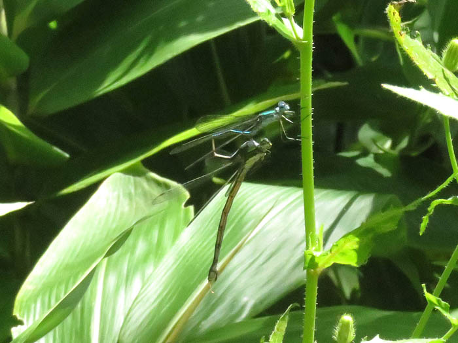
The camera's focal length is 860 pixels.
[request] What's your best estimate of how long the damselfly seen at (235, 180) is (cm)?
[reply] 4.2
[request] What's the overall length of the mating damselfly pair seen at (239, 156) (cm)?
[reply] 5.7
